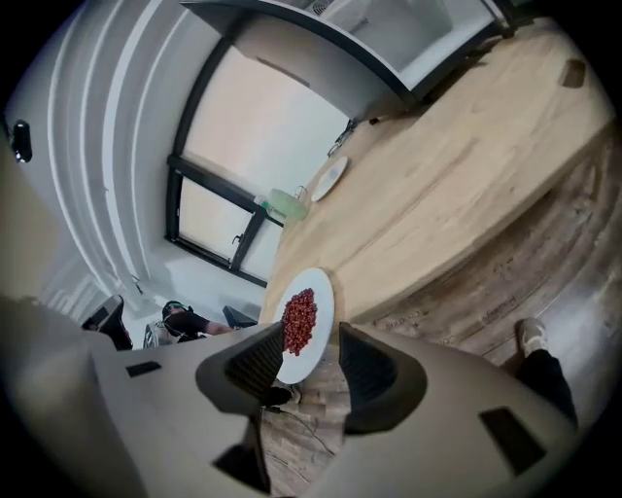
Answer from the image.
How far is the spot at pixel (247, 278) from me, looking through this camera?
1.62 m
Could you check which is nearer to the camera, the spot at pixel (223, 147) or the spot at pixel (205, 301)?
the spot at pixel (223, 147)
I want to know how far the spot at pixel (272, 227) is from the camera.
1.21 m
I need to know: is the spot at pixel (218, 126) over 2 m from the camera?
no
